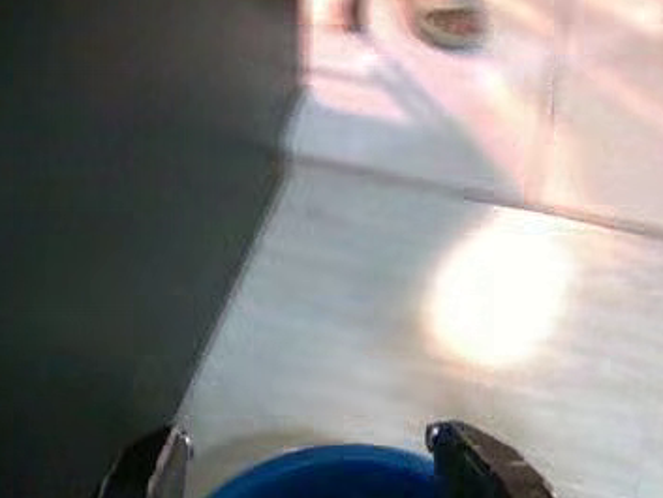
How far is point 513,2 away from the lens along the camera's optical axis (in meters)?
1.28

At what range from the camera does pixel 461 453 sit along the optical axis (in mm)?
105

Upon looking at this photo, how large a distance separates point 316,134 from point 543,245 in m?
0.34

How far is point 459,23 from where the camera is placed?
1234 mm

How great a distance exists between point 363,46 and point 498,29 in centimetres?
21.1

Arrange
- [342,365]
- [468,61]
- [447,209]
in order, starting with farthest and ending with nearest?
[468,61] → [447,209] → [342,365]

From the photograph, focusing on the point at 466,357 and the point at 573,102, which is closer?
the point at 466,357

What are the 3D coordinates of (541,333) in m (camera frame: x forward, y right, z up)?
(0.908, 0.239, -0.099)

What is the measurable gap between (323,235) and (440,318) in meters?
0.18

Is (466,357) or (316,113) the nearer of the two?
(466,357)

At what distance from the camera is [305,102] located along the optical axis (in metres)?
1.12

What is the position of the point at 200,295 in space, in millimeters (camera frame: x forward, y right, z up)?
(788, -136, -49)

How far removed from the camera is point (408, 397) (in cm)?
84.9

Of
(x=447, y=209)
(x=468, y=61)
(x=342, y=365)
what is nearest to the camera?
(x=342, y=365)

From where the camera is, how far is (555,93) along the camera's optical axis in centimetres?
115.6

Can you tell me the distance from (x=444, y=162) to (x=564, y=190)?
6.20 inches

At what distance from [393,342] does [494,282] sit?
15.2 cm

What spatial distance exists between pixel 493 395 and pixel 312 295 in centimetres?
23.5

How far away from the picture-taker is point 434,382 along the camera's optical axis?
86.1cm

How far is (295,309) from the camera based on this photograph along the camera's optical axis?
912mm

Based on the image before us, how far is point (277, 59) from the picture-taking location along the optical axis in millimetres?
898

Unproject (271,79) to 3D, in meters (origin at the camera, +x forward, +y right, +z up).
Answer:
(0.886, -0.069, 0.188)

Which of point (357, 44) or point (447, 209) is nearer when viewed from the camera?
point (447, 209)
